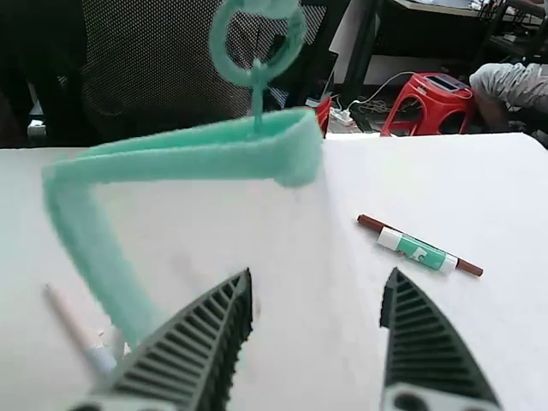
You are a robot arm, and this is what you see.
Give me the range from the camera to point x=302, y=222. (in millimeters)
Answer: 400 mm.
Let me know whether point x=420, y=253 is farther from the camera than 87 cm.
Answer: No.
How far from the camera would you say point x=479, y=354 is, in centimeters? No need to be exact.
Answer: 31 cm.
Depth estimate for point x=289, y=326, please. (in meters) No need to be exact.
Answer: 0.31 m.
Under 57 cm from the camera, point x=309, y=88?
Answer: No.
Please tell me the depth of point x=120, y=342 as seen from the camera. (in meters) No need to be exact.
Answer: 0.29 m.
